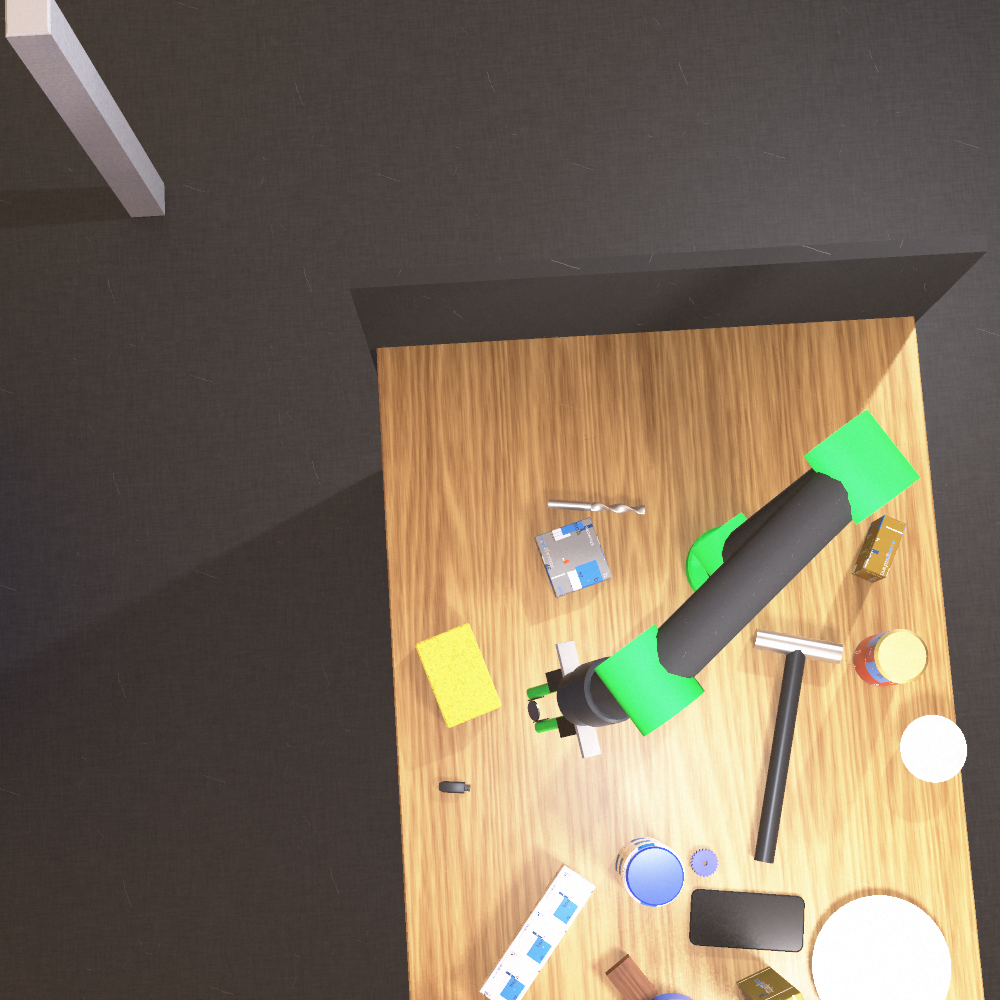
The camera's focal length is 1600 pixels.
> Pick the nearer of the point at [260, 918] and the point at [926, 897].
The point at [926, 897]
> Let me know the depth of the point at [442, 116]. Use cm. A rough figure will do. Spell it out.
Three hundred twelve centimetres
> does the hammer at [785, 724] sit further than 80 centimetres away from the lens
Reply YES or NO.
YES
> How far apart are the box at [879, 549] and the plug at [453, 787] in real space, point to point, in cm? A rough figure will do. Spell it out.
Sixty-one centimetres
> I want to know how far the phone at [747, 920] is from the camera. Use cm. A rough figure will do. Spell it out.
One hundred ninety-nine centimetres
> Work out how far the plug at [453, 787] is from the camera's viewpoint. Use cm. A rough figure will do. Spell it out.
Two hundred one centimetres
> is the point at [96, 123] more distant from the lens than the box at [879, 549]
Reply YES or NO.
YES
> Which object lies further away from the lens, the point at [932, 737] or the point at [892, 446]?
The point at [932, 737]
